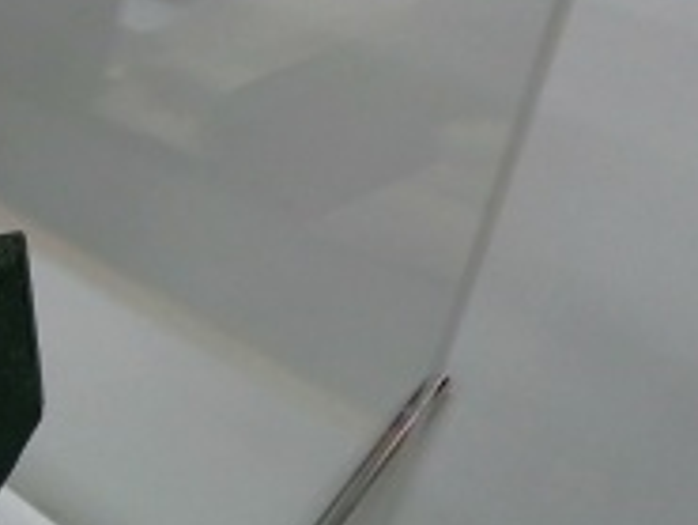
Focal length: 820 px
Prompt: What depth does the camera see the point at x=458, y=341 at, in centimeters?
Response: around 19.3 cm

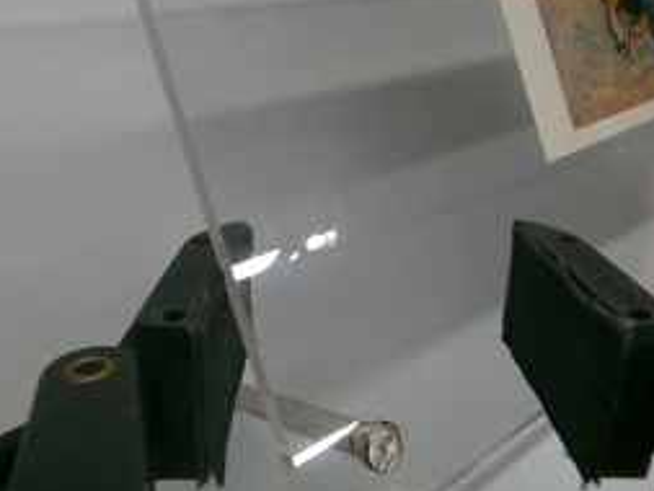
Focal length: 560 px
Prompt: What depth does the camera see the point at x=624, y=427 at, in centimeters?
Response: around 7.0 cm

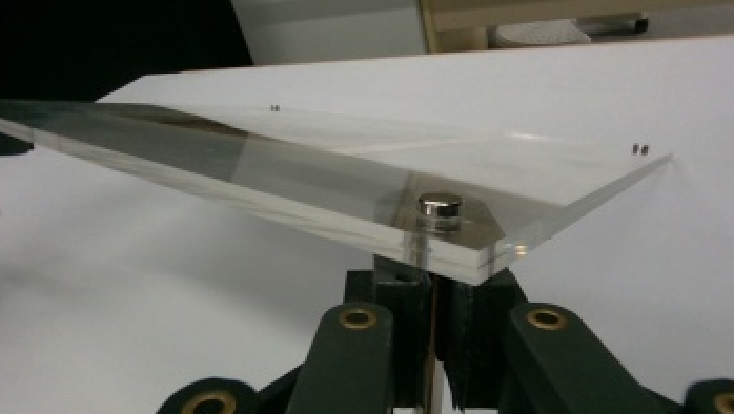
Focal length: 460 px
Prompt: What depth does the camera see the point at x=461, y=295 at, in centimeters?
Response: around 7.8 cm

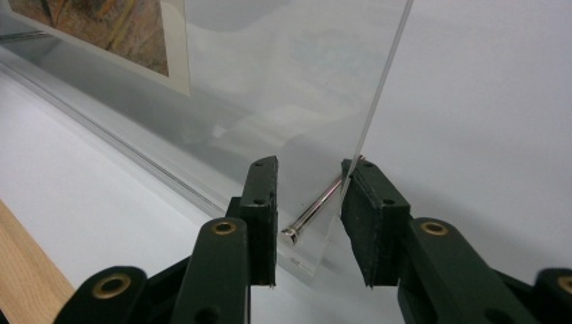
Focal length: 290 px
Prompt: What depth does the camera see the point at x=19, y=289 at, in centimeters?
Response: around 14.7 cm

